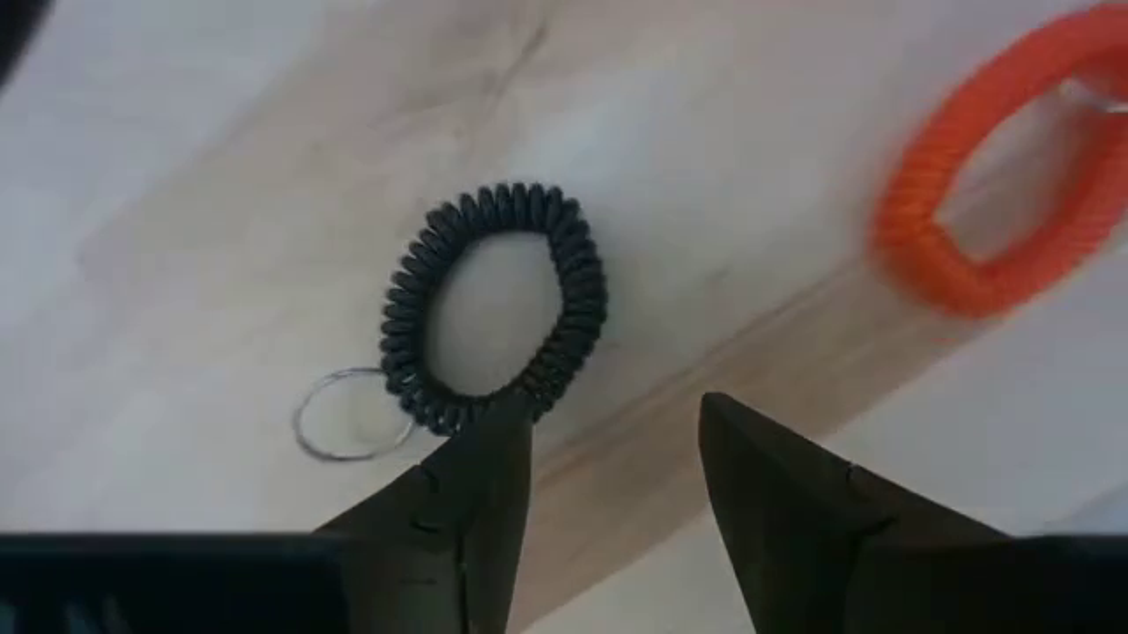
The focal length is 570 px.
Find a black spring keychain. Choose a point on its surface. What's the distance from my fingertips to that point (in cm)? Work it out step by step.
Where the fingertips would meet: at (620, 422), depth: about 11.0 cm
Black spring keychain: at (496, 309), depth: about 12.0 cm
Forward = object depth - fingertip depth = 12.0 - 11.0 = 1.0 cm
Right of the fingertips: about -2.5 cm
Down from the fingertips: about -2.2 cm
Total distance = sqrt(forward^2 + right^2 + down^2) = sqrt(1.0^2 + (-2.5)^2 + (-2.2)^2) = 3.5 cm
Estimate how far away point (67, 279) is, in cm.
12.8
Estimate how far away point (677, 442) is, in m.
0.12
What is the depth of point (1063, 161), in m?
0.11
